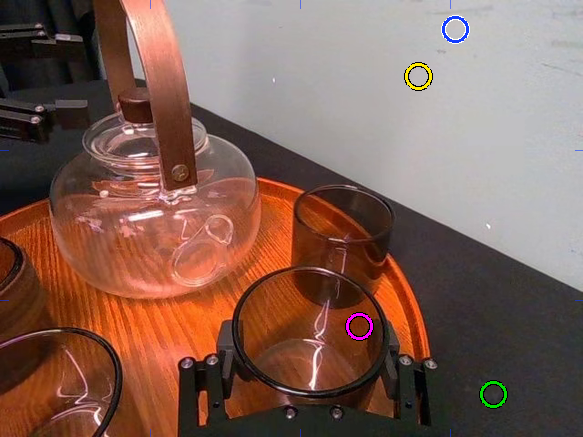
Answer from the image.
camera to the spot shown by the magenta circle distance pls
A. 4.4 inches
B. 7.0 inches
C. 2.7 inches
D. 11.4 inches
B
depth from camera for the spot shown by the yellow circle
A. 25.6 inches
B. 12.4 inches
B
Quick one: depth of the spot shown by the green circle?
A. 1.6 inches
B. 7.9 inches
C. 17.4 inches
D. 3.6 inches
B
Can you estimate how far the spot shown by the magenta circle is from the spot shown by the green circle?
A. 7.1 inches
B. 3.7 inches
B
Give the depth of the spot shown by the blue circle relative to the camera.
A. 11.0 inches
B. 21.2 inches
A
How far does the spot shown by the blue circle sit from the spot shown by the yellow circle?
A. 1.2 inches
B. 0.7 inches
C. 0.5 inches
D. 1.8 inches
D
